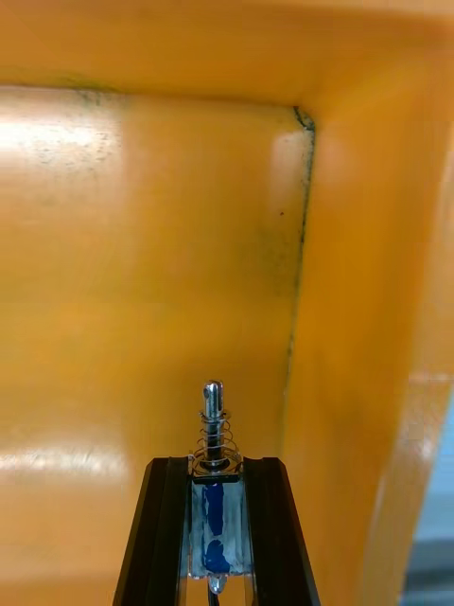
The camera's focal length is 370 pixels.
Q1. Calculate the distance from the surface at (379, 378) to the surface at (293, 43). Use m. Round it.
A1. About 0.09 m.

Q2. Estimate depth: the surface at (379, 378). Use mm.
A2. I'd say 104 mm.

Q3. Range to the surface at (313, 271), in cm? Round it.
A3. Depth: 14 cm.

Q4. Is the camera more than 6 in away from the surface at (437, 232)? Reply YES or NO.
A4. NO

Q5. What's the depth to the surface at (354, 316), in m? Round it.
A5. Its depth is about 0.12 m.

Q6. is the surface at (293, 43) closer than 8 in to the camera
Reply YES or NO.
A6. YES

